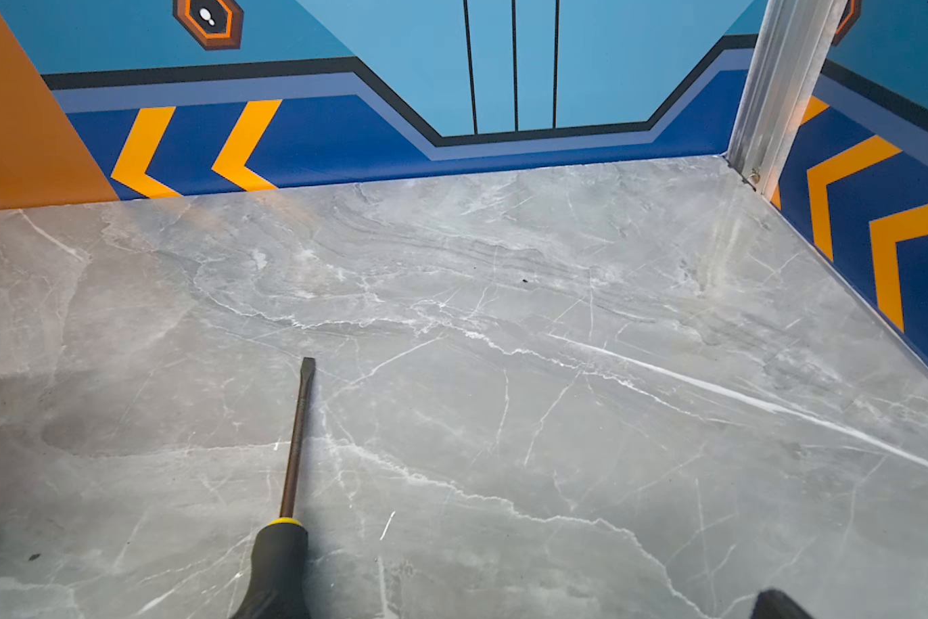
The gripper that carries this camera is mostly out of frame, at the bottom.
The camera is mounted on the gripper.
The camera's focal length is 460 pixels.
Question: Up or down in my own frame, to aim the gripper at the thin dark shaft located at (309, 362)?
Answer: Down.

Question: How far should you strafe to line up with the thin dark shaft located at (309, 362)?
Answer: Left by 117 millimeters.

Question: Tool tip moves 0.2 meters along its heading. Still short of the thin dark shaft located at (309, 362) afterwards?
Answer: No.

